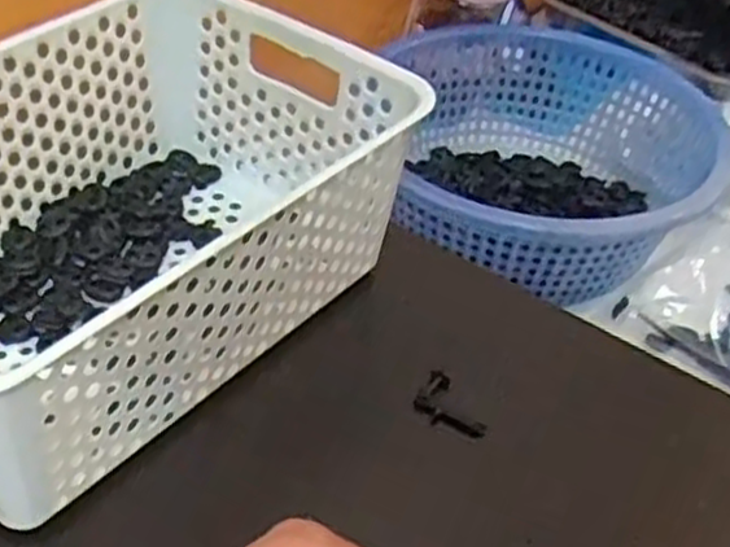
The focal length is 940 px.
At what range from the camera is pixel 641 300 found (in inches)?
26.57

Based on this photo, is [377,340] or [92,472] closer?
[92,472]

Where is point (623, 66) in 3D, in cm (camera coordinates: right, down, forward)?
(20.9, -16.7, 80.6)

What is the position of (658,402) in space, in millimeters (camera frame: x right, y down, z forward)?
(155, 69, 510)

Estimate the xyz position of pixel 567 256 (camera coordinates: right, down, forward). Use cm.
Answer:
(13.4, -1.1, 64.2)

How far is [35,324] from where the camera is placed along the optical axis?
0.494 meters

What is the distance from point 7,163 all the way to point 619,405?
366 mm

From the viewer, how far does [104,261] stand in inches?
20.95

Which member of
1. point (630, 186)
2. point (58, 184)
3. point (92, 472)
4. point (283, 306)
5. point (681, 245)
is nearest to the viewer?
point (92, 472)

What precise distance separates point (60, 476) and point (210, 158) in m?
0.293

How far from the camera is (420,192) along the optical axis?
2.073ft

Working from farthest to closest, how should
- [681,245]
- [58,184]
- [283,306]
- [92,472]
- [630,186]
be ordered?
[630,186] → [681,245] → [58,184] → [283,306] → [92,472]

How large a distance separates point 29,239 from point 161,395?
171 mm

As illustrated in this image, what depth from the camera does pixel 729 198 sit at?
0.765m

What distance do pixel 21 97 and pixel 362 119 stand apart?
7.54 inches

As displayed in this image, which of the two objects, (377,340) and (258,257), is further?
(377,340)

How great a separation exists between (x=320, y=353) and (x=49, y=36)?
23.3 centimetres

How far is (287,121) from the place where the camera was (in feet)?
1.903

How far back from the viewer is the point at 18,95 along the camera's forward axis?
0.524m

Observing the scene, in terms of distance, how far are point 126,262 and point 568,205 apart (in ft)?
1.206

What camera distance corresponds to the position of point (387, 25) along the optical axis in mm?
824

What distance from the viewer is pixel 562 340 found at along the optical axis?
529 millimetres
